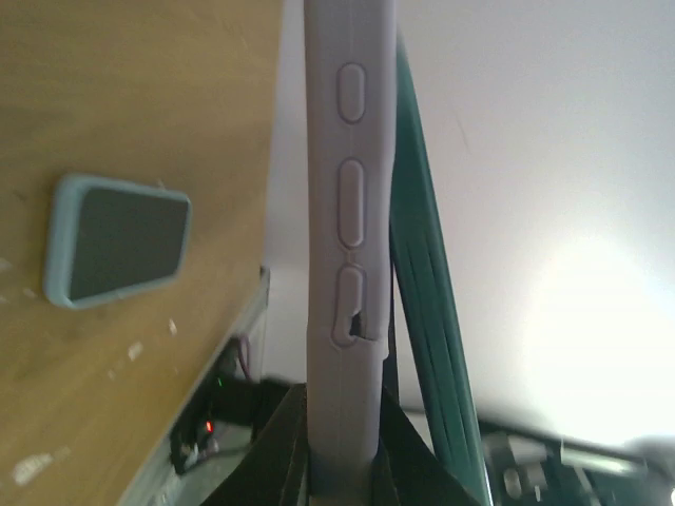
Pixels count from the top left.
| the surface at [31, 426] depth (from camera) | 0.235 m |
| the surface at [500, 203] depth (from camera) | 0.713 m |
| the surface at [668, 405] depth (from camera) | 0.843 m |
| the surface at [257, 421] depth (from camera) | 0.526 m |
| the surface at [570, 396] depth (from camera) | 0.860 m |
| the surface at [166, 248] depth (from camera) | 0.334 m |
